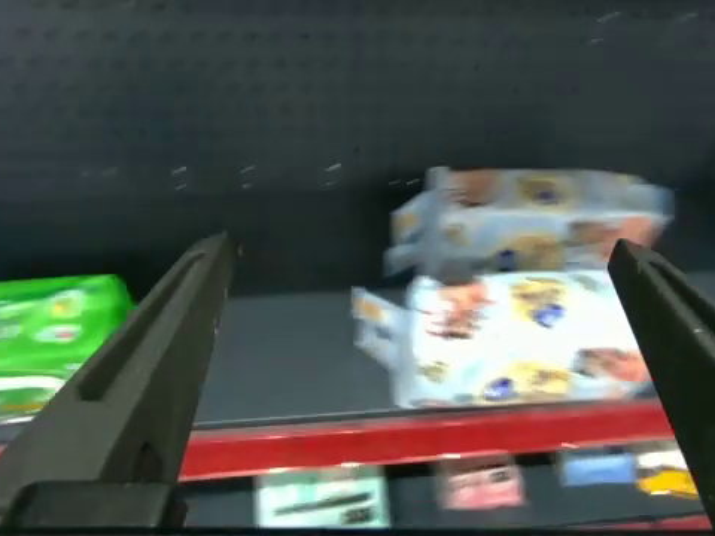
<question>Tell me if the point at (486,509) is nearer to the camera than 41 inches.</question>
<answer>yep</answer>
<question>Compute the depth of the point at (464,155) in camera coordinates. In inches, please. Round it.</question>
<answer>It's roughly 22 inches from the lens.</answer>
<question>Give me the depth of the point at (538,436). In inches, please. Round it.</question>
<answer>Looks like 16 inches.</answer>
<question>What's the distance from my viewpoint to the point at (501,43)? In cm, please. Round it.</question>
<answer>49 centimeters, roughly.</answer>
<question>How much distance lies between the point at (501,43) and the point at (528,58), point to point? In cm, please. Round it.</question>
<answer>That's roughly 3 centimeters.</answer>
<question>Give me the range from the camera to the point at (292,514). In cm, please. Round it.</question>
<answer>66 centimeters.</answer>
